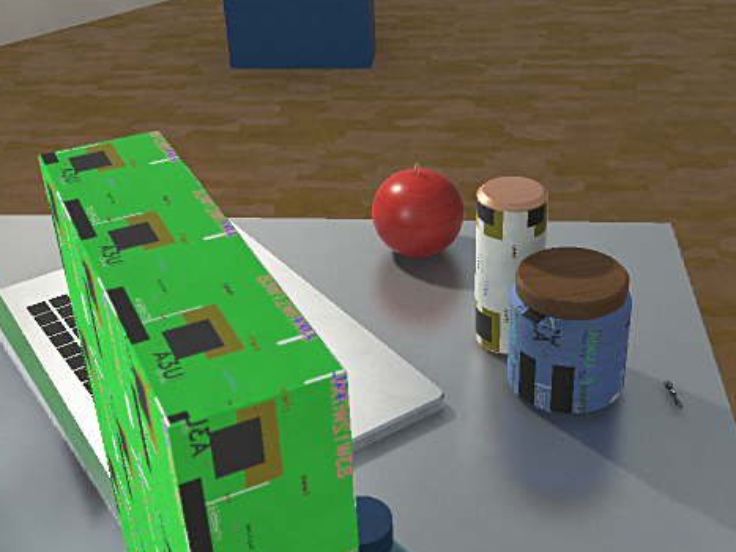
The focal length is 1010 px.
Q: What's nearer the camera in this picture, the can at 503,249 or point 153,205? Return JSON.
A: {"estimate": "point 153,205"}
Q: What is the direct line distance between the can at 503,249 and point 561,412? Use centimeters. Round it. Return JSON.
A: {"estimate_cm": 12}
Q: Is it point 524,273 or point 81,188 that's farther from the camera? Return JSON.
A: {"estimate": "point 524,273"}
Q: For this image, determine the depth of the jar at 569,330. Use centimeters. Round it. Return JSON.
A: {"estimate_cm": 68}
